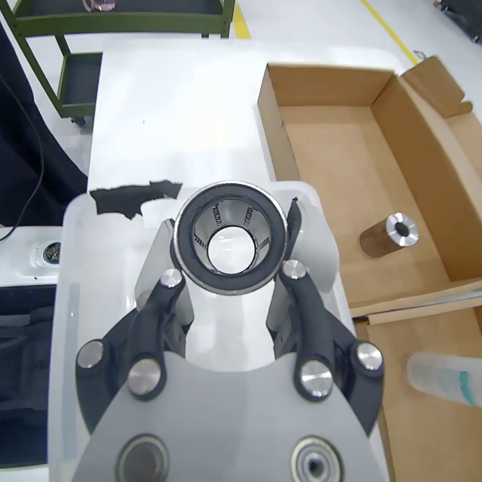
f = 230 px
**teleop here, will the metal cylinder near (396,233) fit between the pads at 1.9 inches open?**
yes

**How do the metal cylinder near (396,233) and the box near (379,143) compare, which is closer to the camera?**
the metal cylinder

